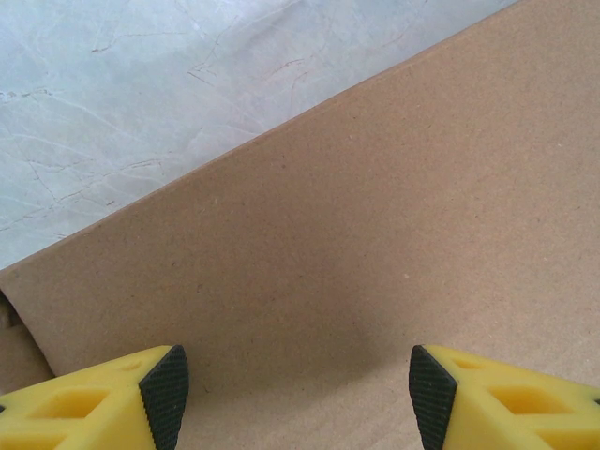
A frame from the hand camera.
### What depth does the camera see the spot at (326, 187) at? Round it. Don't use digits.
Thirteen centimetres

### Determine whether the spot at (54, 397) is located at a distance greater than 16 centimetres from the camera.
No

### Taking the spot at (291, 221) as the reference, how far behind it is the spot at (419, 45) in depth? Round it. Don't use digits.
Three centimetres

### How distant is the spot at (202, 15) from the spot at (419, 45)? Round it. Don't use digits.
Nine centimetres

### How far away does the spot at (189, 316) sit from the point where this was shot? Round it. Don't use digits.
Twelve centimetres

